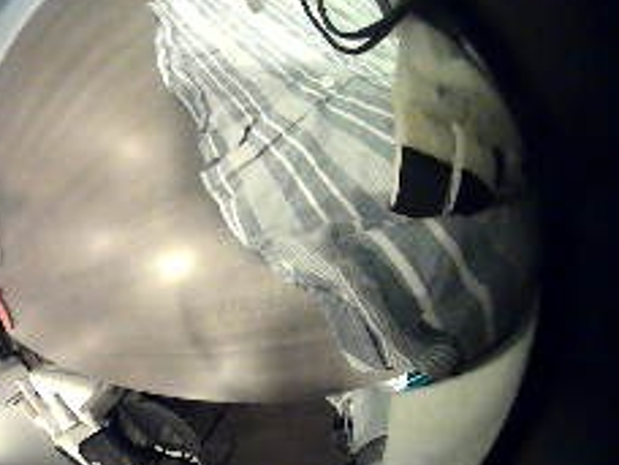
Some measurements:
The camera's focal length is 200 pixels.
how far away is point column 218, row 376 from point column 58, row 227
I need it in inches. No need to be exact. Leave out the unit.
15

How far away does point column 161, row 178 sit from the point where this was shot, in inches? No need to be exact. Leave out the unit.
7

Give me the depth of point column 42, row 267. I need it in inches. No need to be exact. Leave out the unit.
6

Depth of point column 188, row 305 from the viewer, in inches? No need to be exact. Leave out the unit.
8

the depth at point column 218, row 376, in inches? No need to be exact. Leave out the unit.
9

What's the distance to point column 58, row 227 from the camera position, in inches? No need to be exact. Leave out the unit.
6

